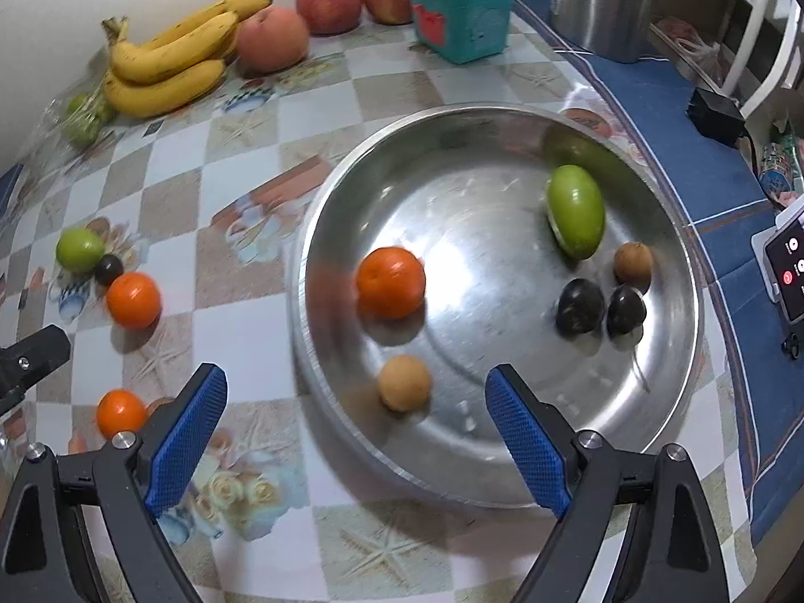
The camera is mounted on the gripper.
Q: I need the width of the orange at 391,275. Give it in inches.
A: 1.3 inches
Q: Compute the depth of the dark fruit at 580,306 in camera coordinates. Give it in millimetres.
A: 148 millimetres or so.
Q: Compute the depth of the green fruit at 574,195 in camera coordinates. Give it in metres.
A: About 0.161 metres from the camera.
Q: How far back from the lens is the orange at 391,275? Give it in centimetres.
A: The camera is 16.3 centimetres from the orange at 391,275.
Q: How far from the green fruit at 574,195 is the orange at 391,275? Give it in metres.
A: Straight line: 0.113 metres.
